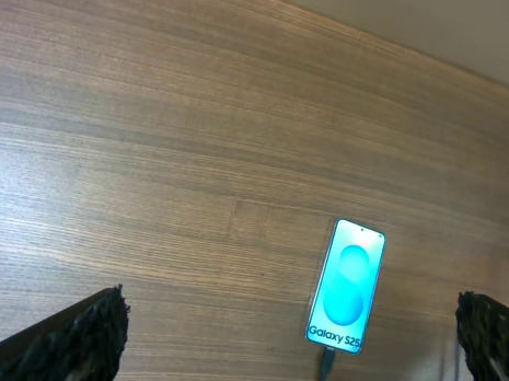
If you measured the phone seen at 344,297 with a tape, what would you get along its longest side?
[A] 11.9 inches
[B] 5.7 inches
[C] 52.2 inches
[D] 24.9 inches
[B] 5.7 inches
